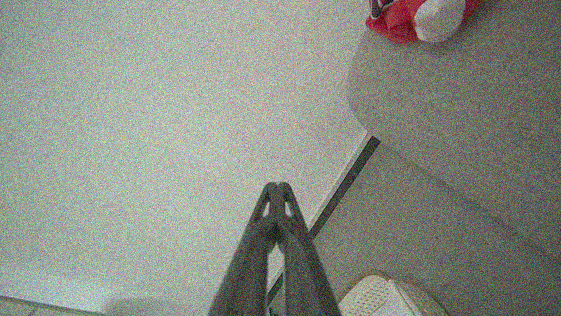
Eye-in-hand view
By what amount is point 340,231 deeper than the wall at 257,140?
My estimate is 0.116 m.
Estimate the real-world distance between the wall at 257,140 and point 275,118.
It's about 0.089 m.
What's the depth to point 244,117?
I'd say 0.633 m.
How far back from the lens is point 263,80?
Roughly 0.593 m.
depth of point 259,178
0.739 m, roughly.
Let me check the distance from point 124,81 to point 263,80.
Just about 0.368 m.
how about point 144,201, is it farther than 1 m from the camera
no
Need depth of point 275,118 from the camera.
Its depth is about 0.647 m.
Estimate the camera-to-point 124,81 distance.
0.544 m.
